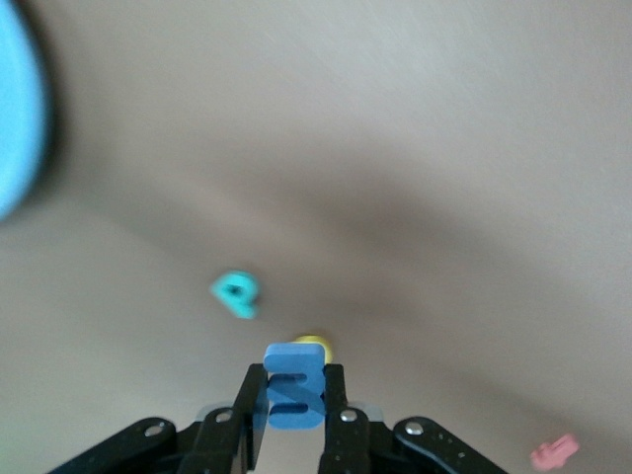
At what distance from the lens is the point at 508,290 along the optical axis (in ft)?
0.807

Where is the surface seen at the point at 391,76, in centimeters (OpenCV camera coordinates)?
(4.1, -9.3, 21.4)

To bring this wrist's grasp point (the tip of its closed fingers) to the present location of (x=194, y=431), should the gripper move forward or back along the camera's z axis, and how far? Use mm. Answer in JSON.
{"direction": "back", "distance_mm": 45}

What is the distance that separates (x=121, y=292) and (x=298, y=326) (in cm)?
13.4

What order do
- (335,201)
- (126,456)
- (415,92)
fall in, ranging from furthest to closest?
1. (335,201)
2. (415,92)
3. (126,456)

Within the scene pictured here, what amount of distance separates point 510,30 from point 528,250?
0.126 m

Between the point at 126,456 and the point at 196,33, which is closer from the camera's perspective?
the point at 126,456

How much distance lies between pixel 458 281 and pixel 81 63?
10.75 inches

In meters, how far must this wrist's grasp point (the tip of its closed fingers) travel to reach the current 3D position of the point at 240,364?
0.140

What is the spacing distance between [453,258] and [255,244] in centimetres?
13.0

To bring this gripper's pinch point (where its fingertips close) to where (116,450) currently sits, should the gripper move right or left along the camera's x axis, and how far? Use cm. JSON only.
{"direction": "left", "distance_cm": 4.3}

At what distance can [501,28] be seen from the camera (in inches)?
7.87

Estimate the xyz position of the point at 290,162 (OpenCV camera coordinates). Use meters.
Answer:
(-0.017, -0.049, 0.237)

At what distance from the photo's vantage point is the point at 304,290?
0.265m

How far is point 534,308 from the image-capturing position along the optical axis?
0.813ft

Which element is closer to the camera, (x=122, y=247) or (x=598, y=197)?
(x=598, y=197)

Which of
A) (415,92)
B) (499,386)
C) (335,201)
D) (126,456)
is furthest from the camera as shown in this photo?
(499,386)

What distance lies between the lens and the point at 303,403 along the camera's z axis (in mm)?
153

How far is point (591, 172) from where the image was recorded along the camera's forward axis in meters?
0.217

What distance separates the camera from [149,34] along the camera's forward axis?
22.3cm

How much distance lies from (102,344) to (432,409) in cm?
26.1

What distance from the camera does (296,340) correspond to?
0.912 ft

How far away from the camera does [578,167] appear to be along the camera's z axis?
217 mm

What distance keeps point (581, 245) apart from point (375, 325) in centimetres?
13.7

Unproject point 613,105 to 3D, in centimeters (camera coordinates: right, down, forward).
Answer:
(15.9, -7.4, 20.5)

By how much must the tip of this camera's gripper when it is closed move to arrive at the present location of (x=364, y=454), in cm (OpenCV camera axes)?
(2.2, -1.0, -7.1)

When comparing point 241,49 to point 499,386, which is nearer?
point 241,49
